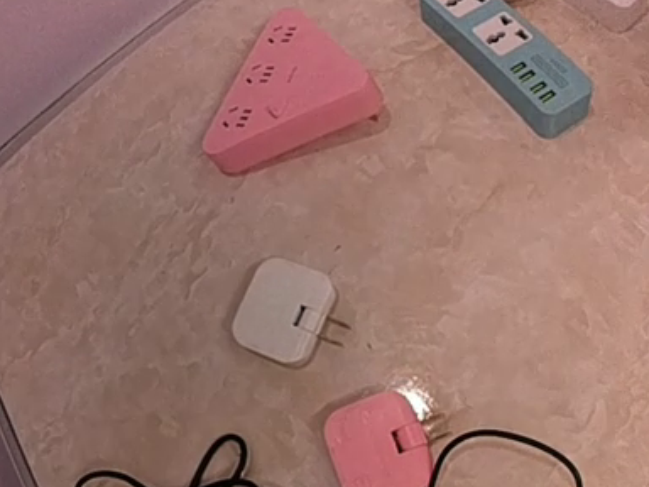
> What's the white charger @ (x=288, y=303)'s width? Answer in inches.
2.3 inches
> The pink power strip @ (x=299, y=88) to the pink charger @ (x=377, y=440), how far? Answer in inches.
9.8 inches
